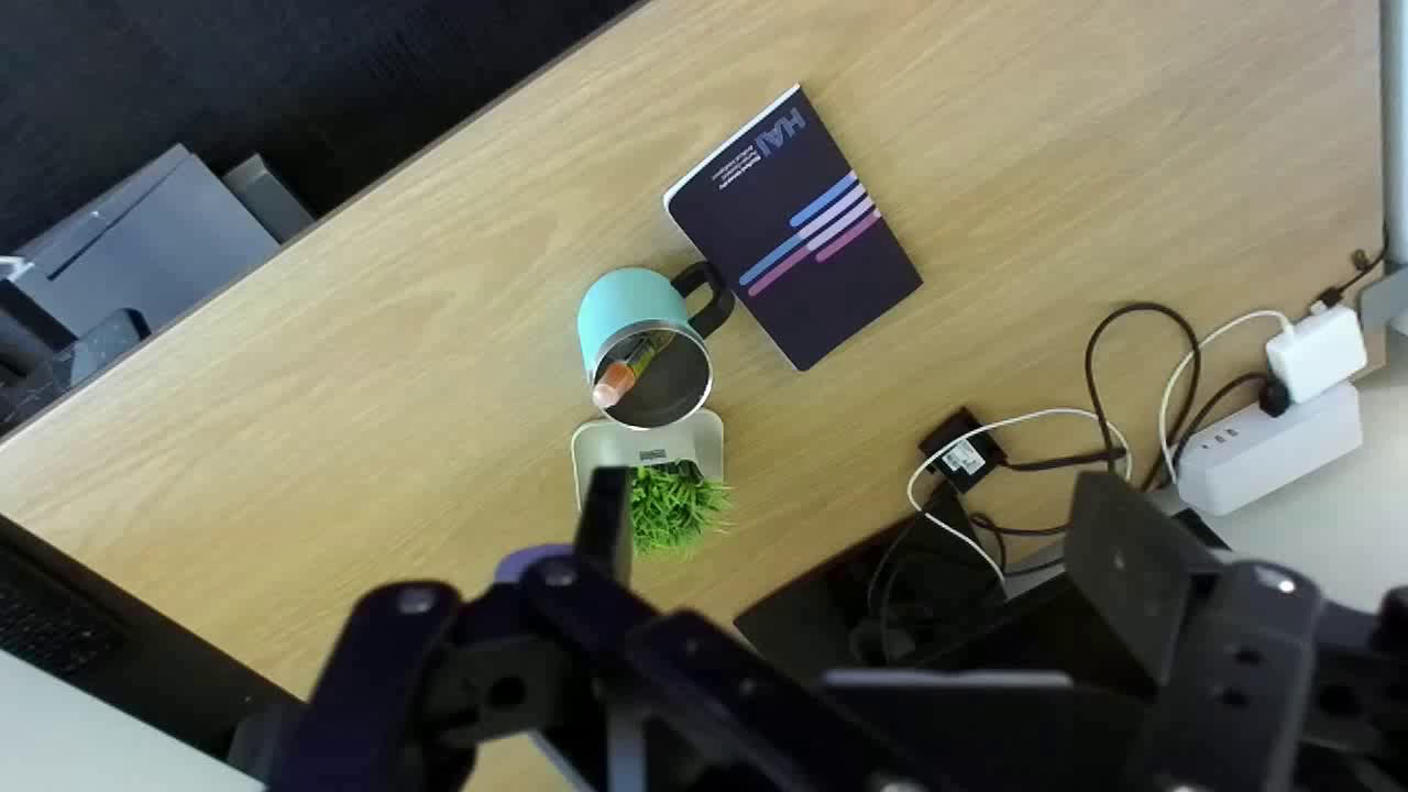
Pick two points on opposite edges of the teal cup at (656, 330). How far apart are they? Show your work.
Physical span ≈ 12.3 cm
Endpoints: (652, 271), (664, 425)
Span in pixels = √((664 - 652)² + (425 - 271)²) = 154 px
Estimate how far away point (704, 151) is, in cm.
61.5
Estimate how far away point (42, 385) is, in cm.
66.2
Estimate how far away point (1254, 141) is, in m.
0.707
